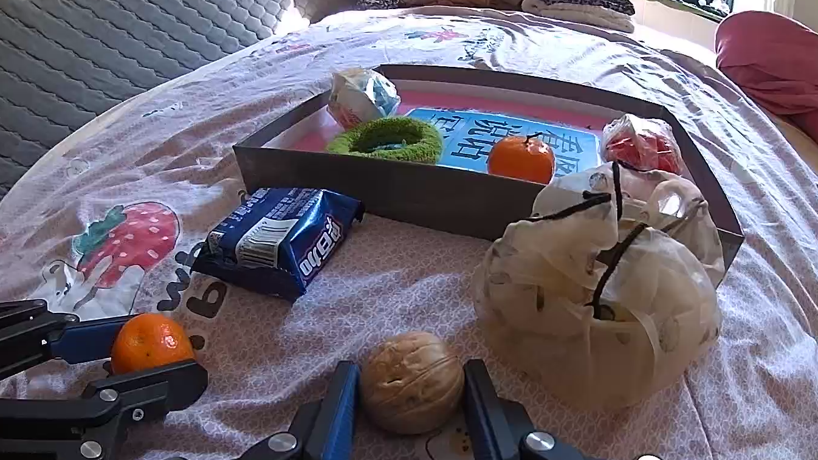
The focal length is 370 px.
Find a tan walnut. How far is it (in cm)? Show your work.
Location: (412, 380)
Endpoints: (359, 383), (463, 383)
Size in the image = 463 − 359 = 104 px
Physical size ≈ 3.2 cm
Depth = focal length × physical size / size in the image = 370 × 3.2 / 104 = 11.4 cm
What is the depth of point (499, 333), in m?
0.136
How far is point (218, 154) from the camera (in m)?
0.290
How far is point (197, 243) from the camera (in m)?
0.191
